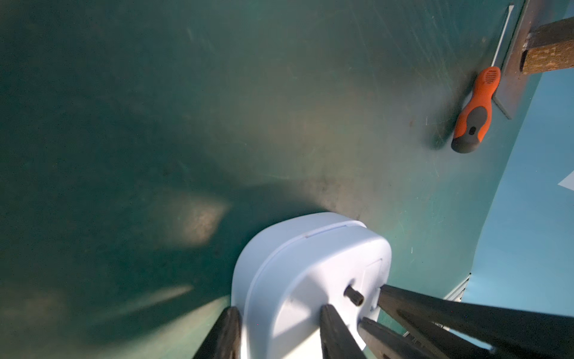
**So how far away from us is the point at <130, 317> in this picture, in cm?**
8.0 centimeters.

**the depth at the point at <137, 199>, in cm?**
7.0 centimeters.

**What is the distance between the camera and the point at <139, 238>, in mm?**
74 millimeters.

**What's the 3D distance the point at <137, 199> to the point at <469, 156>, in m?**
0.350 meters.

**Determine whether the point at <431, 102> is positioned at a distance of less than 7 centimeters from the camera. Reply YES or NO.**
NO.

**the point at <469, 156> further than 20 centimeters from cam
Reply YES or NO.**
YES.

